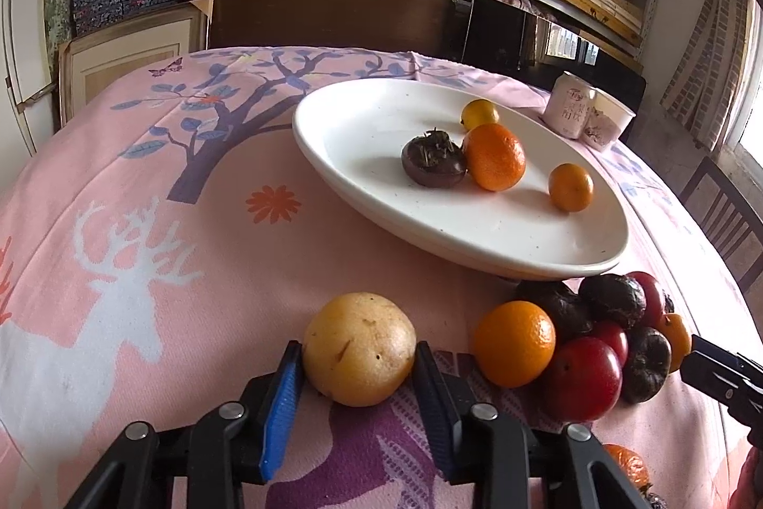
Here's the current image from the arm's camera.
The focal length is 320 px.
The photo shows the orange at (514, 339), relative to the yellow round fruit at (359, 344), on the right.
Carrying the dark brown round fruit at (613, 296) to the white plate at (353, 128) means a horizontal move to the left in the frame.
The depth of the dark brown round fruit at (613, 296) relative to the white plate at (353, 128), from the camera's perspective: closer.
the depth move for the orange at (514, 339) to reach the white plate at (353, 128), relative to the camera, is farther
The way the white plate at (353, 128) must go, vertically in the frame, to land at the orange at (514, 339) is down.
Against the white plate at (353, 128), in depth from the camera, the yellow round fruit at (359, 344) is closer.
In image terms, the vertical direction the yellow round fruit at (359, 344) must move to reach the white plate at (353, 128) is up.
